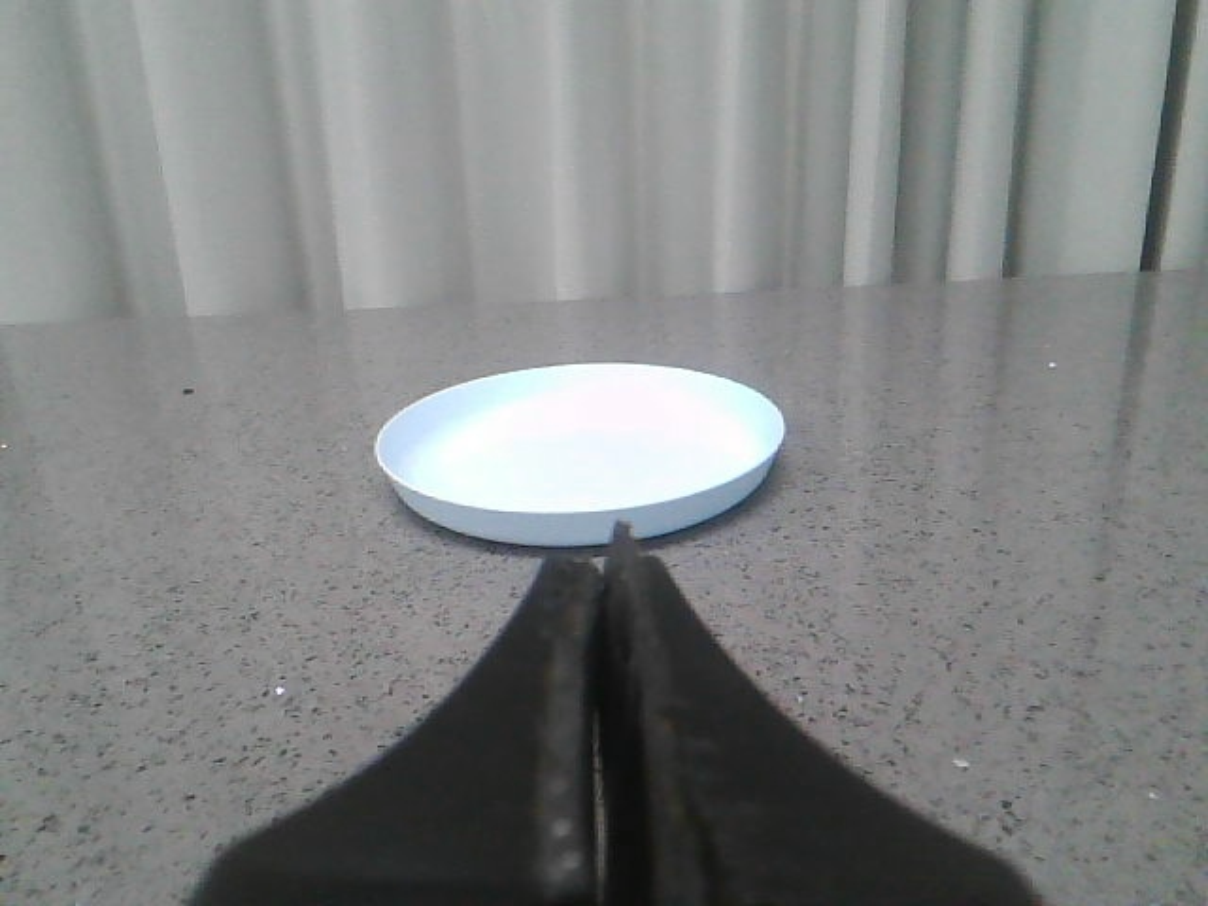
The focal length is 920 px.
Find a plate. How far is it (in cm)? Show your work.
Location: (559, 452)
Opposite edges: (383, 468), (780, 441)
Size in pixels = √((780 - 383)² + (468 - 441)²) = 398 px
Real size ≈ 17.4 cm
Distance from the camera = focal length · real size / size in pixels = 920 · 17.4 / 398 = 40.2 cm
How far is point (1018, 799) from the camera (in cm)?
22.6
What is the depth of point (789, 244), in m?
0.774
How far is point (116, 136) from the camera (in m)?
0.736
